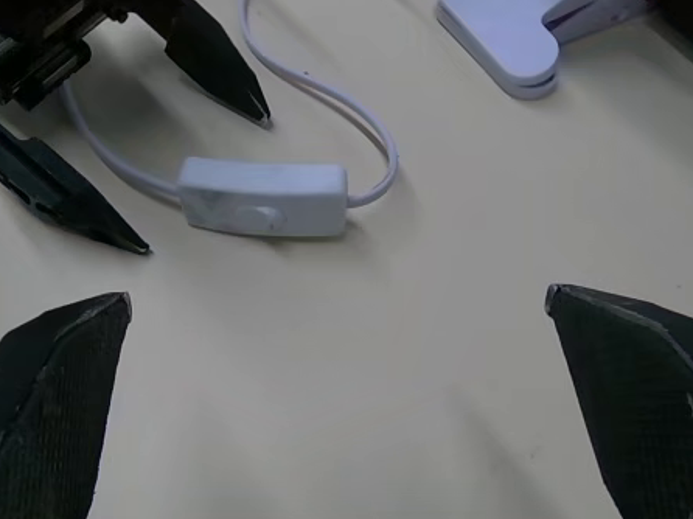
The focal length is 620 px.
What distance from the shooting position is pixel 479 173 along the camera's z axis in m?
0.243

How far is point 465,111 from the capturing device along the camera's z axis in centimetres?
25.9

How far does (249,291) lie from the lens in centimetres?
20.9

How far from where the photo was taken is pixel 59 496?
0.069 m

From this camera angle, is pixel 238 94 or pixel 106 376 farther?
pixel 238 94

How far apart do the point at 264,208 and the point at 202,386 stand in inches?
2.40

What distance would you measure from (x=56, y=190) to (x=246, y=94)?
82 mm

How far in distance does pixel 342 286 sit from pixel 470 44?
132 millimetres

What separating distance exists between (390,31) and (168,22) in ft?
0.333

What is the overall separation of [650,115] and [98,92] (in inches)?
8.99

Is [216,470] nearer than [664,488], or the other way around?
[664,488]

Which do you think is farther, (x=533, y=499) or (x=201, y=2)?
(x=201, y=2)

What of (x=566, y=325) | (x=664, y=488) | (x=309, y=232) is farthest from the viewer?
(x=309, y=232)

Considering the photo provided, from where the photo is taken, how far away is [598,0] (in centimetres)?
26.8

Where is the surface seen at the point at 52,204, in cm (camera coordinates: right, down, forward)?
(-9.9, -1.9, 19.5)

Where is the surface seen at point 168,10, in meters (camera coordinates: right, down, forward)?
(-0.068, -0.096, 0.228)

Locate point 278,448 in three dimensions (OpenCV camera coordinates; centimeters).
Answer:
(-2.1, 5.7, 18.3)

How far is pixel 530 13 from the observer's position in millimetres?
264

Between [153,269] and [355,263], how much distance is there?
0.071m

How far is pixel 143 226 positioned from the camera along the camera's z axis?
21.7cm

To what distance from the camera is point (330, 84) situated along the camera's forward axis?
0.260m

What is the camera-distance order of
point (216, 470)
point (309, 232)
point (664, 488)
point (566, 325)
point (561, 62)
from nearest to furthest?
point (664, 488), point (566, 325), point (216, 470), point (309, 232), point (561, 62)

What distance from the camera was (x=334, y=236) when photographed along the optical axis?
0.731 ft
